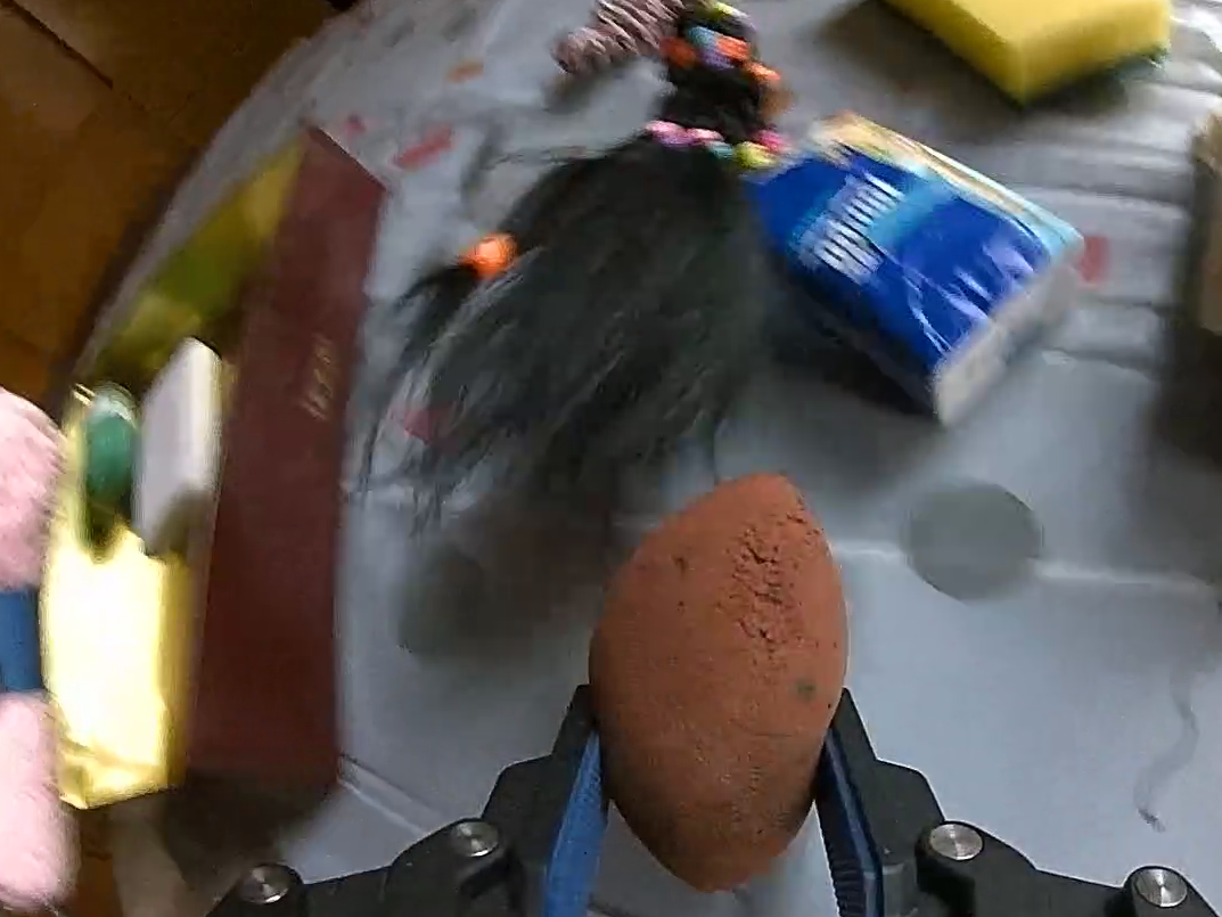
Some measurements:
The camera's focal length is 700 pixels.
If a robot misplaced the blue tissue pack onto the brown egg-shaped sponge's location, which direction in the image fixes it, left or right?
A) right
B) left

A

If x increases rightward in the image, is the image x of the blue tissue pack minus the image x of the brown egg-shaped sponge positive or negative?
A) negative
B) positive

B

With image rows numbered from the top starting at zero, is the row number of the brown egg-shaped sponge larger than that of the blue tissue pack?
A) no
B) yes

B

